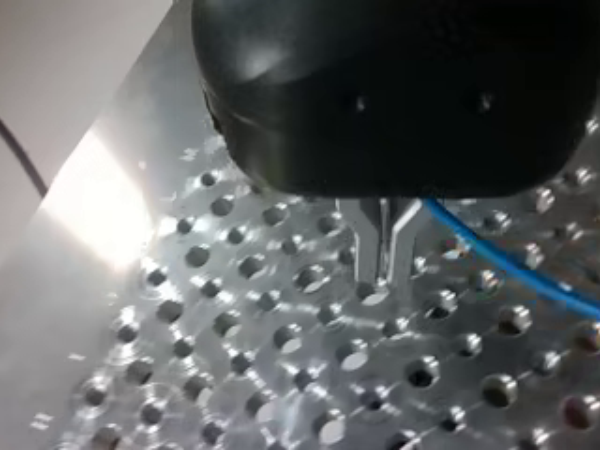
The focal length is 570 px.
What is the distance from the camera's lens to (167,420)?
163 mm

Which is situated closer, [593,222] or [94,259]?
[593,222]

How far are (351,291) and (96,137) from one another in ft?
0.419

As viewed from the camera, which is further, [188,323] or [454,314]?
[188,323]

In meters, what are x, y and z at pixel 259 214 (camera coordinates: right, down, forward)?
(-0.014, -0.003, 0.194)

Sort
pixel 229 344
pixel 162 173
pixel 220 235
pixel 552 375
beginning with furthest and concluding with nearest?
pixel 162 173 → pixel 220 235 → pixel 229 344 → pixel 552 375

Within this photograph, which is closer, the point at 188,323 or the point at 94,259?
the point at 188,323

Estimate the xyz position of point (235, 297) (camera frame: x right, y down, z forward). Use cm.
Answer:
(-2.0, 2.3, 17.9)

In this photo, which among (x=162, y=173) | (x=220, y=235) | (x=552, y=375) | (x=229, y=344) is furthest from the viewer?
(x=162, y=173)

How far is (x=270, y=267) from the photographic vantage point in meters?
0.182

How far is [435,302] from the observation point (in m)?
0.162

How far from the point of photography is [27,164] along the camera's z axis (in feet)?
0.835

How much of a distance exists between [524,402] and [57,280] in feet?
0.505

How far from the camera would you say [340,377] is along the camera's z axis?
157mm

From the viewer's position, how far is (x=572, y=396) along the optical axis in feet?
0.455

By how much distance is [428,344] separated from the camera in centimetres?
15.6

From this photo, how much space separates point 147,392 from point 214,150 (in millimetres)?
90

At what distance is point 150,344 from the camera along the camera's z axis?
0.583ft

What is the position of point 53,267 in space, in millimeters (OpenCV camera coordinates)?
(-85, 15, 204)

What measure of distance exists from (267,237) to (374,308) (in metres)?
0.045

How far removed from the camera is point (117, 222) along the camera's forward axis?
0.208 metres

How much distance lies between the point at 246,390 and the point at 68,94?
0.574ft

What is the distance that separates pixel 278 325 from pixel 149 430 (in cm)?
4.6
